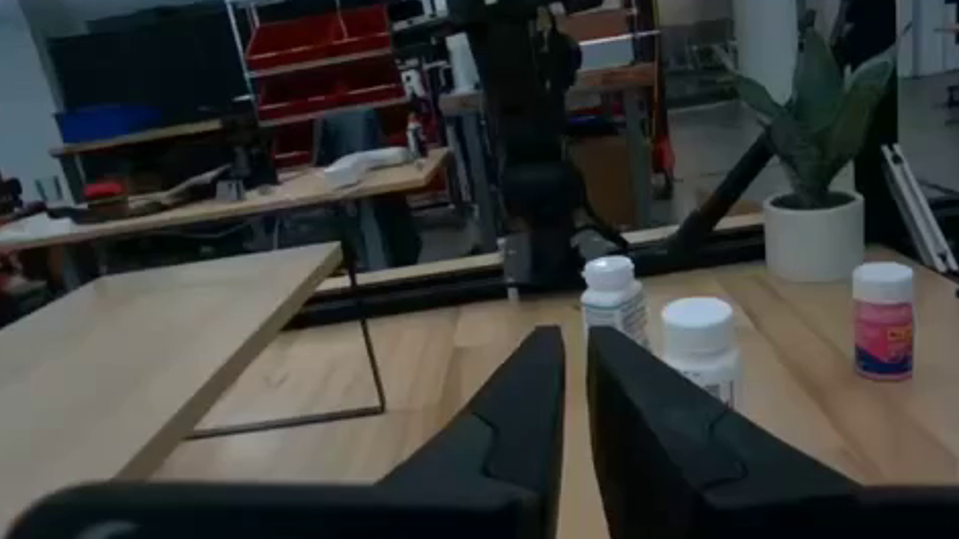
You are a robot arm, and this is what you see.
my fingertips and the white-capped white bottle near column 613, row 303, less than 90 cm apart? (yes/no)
yes
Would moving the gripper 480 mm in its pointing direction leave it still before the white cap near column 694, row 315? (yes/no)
no
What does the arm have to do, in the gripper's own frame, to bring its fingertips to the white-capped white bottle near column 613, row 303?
6.0 cm right, 16.9 cm down, 39.2 cm forward
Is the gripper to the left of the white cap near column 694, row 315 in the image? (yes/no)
yes
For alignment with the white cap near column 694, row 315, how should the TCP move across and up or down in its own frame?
9.1 cm right, 11.8 cm down
